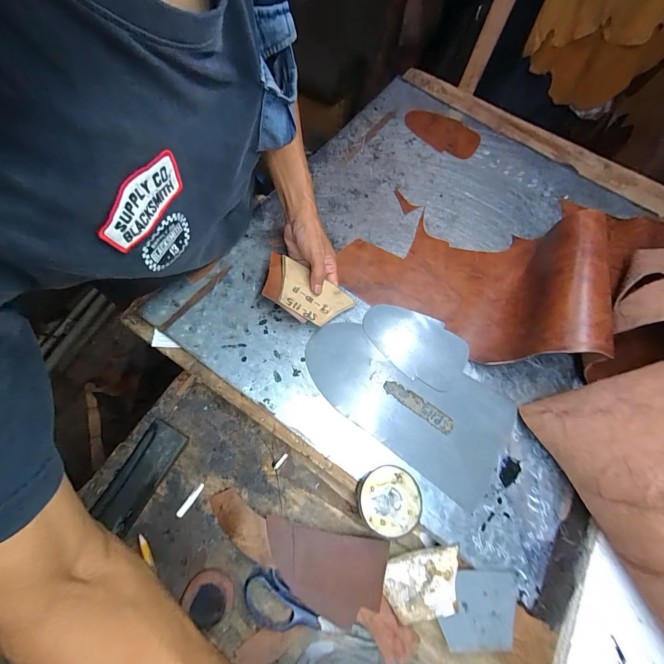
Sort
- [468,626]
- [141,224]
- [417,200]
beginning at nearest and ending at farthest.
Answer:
[141,224]
[468,626]
[417,200]

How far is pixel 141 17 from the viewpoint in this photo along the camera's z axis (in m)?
0.16

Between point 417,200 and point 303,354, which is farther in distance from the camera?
point 417,200

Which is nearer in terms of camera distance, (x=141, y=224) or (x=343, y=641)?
(x=141, y=224)

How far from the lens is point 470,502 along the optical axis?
40.9 centimetres

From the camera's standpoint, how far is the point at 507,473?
42.9cm

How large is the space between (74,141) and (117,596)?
0.970 feet

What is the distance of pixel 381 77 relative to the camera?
1.42 meters

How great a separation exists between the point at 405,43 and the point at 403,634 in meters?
1.88

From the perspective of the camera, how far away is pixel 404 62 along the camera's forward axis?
4.507 feet

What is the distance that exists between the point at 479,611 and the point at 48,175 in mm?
551

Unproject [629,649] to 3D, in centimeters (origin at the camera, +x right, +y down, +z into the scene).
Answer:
(32.7, 34.9, 34.6)

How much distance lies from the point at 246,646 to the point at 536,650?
32.8 cm

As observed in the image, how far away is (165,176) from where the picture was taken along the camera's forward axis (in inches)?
9.41

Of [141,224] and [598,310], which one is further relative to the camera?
[598,310]

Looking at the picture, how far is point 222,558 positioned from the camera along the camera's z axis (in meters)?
0.38

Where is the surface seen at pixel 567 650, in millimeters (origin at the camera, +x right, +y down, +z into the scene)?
(257, 348, 343)

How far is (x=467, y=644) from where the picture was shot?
349 mm

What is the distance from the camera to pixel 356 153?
2.074 feet

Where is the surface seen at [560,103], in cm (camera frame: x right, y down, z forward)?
(81.7, -81.5, 112.1)

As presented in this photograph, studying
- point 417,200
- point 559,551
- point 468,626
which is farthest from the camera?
point 417,200

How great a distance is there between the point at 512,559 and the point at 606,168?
2.613ft
